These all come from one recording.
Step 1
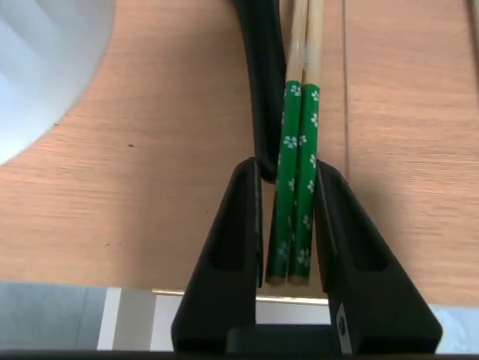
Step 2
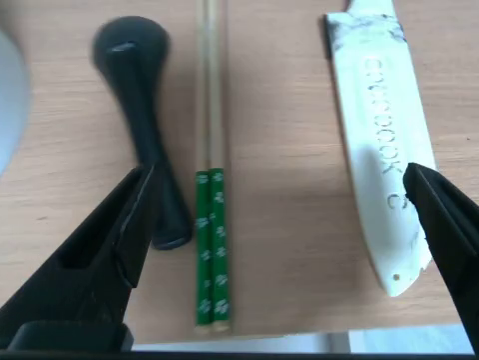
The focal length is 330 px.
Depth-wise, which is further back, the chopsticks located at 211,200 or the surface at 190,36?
the surface at 190,36

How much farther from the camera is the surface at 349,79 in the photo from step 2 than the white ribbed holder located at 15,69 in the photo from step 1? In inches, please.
2 inches

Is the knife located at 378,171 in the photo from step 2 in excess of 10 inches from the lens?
no

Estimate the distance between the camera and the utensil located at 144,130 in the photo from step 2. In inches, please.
7 inches

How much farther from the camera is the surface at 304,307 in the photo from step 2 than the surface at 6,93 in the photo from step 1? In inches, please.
1 inch

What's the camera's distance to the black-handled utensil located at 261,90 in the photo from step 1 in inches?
6 inches

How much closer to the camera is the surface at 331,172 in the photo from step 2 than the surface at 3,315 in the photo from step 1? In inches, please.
28 inches

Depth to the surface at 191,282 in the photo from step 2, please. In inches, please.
6 inches

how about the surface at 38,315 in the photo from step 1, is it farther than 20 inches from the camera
yes

